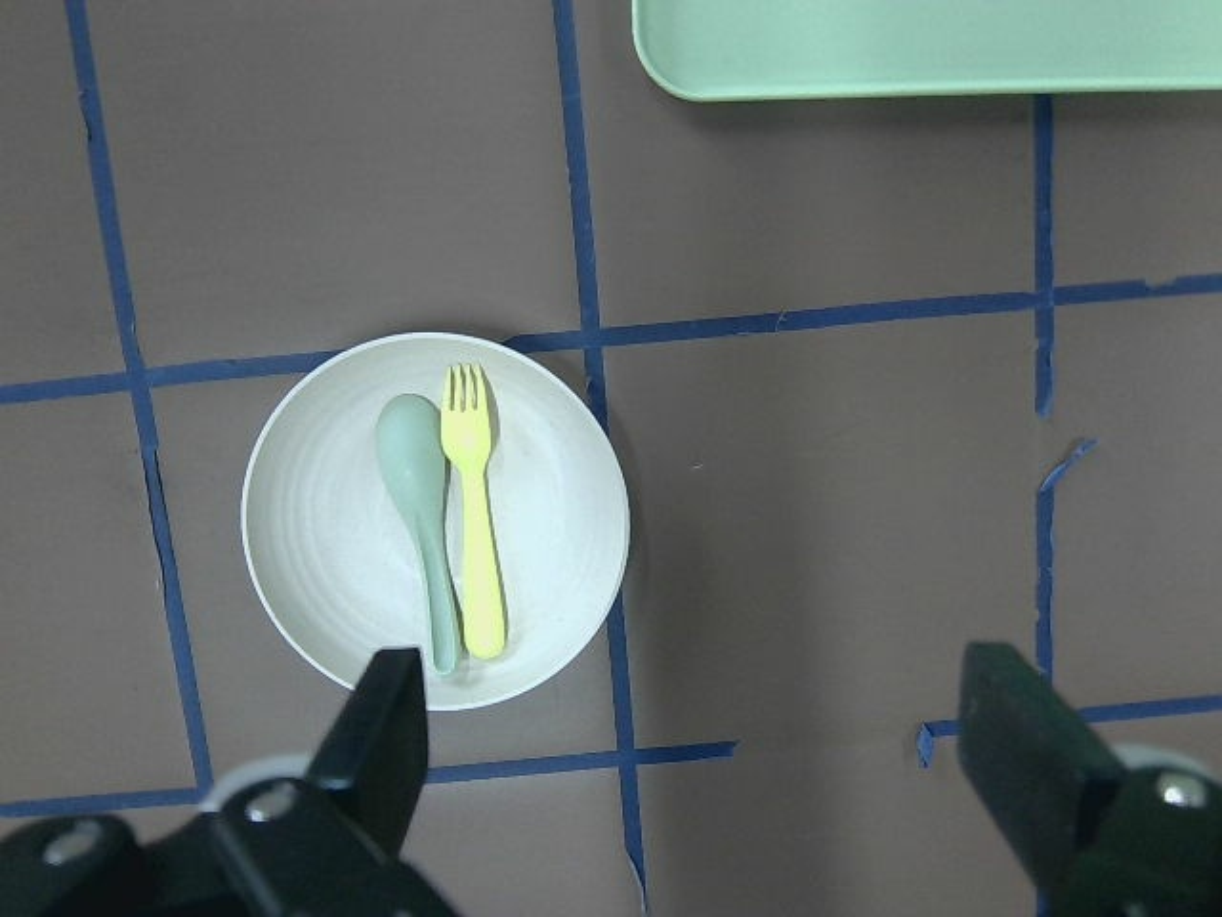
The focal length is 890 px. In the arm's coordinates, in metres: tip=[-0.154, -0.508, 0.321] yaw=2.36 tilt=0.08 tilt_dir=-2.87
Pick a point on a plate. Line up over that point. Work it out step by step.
Plate: at (554, 516)
Spot straight below the gripper: (637, 447)
Gap right in the picture ≈ -0.045 m
Gap up in the picture ≈ -0.037 m
Picture right, in the arm's axes = (cos(yaw), sin(yaw)) = (cos(2.36), sin(2.36)) = (-0.710, 0.704)
Picture up, in the arm's axes = (-sin(yaw), cos(yaw)) = (-0.704, -0.710)
Move = gap right × picture right + gap up × picture up = -0.045 × (-0.710, 0.704) + (-0.037) × (-0.704, -0.710) = (0.058, -0.005) m
New position = tip + move = (-0.154, -0.508) + (0.058, -0.005) = (-0.096, -0.513) m
Distance to move = √(0.058² + (-0.005)²) = 0.058 m
Lined up before the move (within 0.02 m)? 0.058 ≥ 0.02, so no
